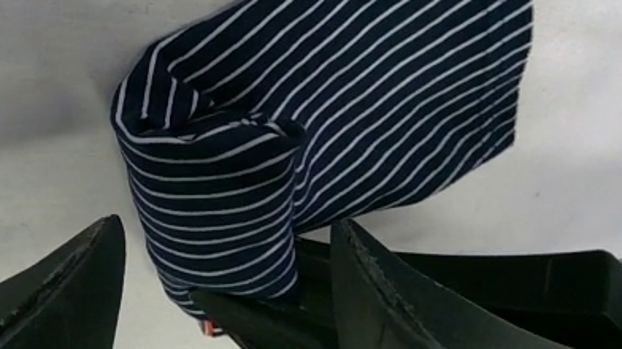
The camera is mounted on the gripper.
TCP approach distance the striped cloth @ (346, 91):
2.5 in
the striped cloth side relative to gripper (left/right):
right
